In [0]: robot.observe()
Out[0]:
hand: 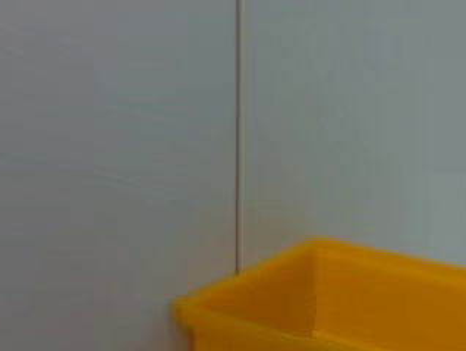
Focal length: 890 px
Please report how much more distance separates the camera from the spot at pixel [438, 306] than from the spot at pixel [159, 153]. Roughly 0.07 meters farther from the camera.
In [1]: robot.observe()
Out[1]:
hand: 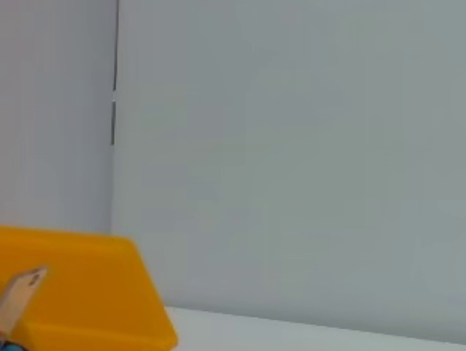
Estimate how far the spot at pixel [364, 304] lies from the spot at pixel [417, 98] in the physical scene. Around 0.20 meters, point to point.
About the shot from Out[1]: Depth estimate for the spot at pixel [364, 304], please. About 0.85 meters.
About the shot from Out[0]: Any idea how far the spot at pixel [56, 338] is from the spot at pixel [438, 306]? Straight line: 0.22 meters.
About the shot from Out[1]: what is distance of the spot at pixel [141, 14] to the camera I'd say 0.90 meters.
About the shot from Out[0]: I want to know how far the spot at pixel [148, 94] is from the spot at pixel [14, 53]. roughly 0.08 meters
